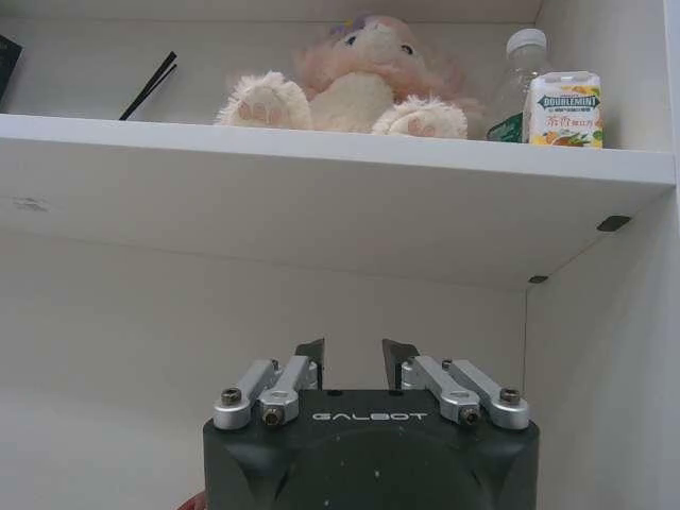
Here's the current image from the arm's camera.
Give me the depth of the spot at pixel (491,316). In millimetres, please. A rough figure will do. approx. 416 mm
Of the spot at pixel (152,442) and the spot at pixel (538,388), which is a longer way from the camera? the spot at pixel (152,442)
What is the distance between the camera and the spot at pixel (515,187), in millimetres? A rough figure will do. approx. 222 mm
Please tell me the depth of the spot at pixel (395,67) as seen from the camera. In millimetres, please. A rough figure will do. approx. 397 mm
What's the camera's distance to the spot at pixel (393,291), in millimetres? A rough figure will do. approx. 435 mm
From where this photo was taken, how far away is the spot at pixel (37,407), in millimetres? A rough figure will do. approx. 450 mm
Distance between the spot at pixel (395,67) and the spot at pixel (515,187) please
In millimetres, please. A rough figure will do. approx. 231 mm
